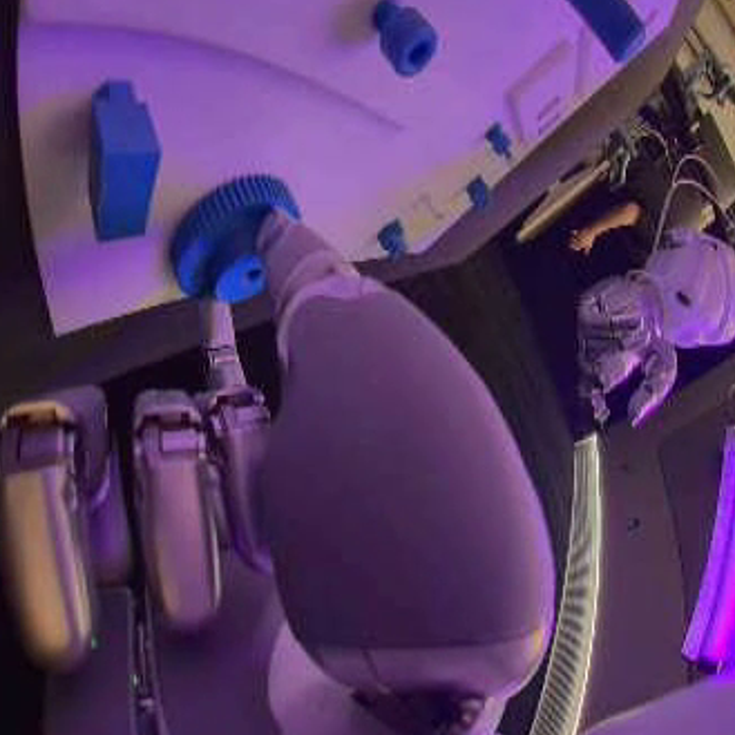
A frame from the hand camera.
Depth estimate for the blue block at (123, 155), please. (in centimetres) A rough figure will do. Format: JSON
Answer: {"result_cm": 4}
